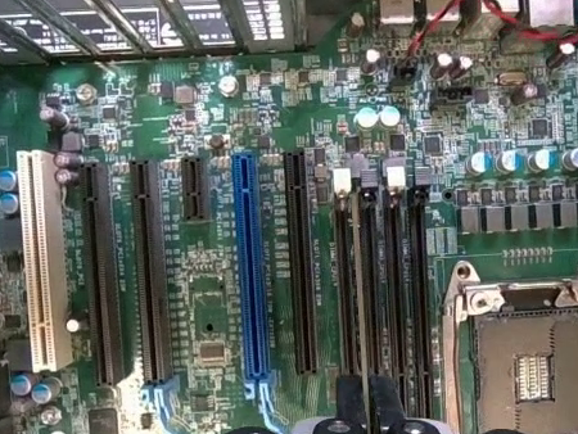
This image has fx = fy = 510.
<question>What is the distance between the surface at x=376, y=202 and the surface at x=32, y=384, measured point to point, in meters? Return JSON.</question>
<answer>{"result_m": 0.158}</answer>
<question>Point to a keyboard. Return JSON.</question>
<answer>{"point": null}</answer>
